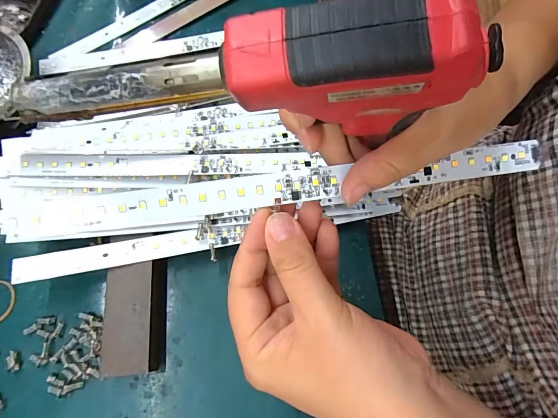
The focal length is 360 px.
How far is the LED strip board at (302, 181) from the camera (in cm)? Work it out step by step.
Edge pixels: (1, 222), (539, 161)
True size ≈ 28.9 cm
Apparent size = √((539 - 1)² + (222 - 161)²) = 541 px
Distance = focal length × true size / apparent size = 360 × 28.9 / 541 = 19.2 cm
